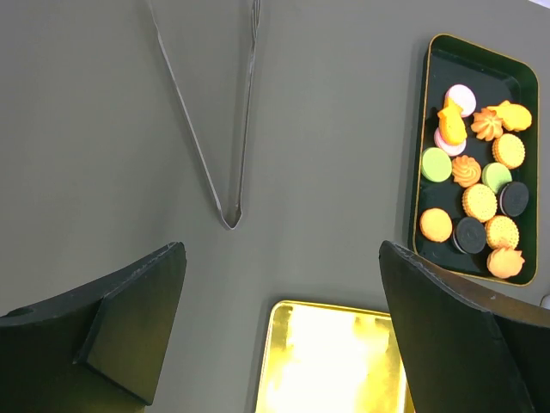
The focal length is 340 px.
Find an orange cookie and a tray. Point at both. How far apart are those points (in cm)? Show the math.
Orange cookie: at (436, 225), depth ≈ 40.3 cm
Tray: at (497, 77), depth ≈ 48.3 cm
Gap across the image ≈ 24.6 cm
Depth gap = 48.3 - 40.3 = 8.0 cm
Distance = √(gap across the image² + depth gap²) = √(24.6² + 8.0²) = 25.9 cm
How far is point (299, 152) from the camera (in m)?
0.390
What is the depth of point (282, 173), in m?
0.381
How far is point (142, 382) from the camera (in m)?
0.105
